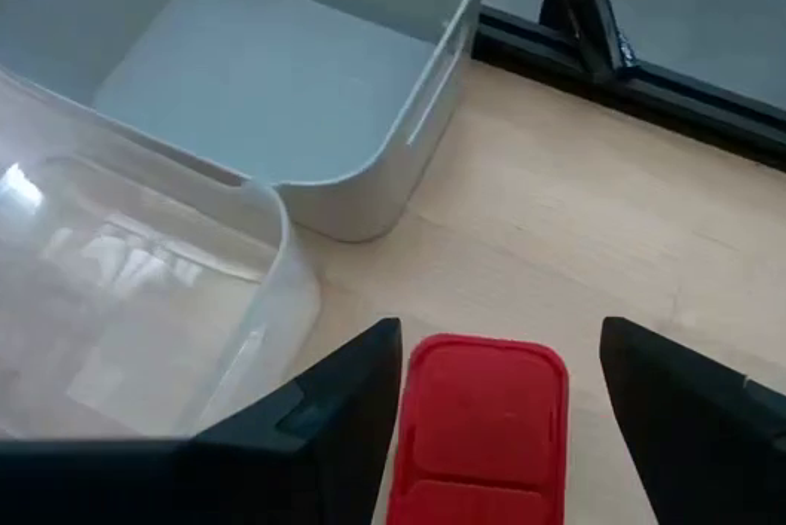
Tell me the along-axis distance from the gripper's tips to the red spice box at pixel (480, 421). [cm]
1.5 centimeters ahead.
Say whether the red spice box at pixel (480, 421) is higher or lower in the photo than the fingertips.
In the photo, the red spice box at pixel (480, 421) appears lower than the fingertips.
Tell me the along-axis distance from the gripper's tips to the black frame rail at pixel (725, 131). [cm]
15.3 centimeters ahead.
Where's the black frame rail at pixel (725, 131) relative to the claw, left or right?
Right, judging by the image.
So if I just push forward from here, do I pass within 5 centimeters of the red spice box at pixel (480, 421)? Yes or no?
Yes
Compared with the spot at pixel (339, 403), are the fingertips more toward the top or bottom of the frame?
The fingertips are closer to the top edge than the spot at pixel (339, 403).
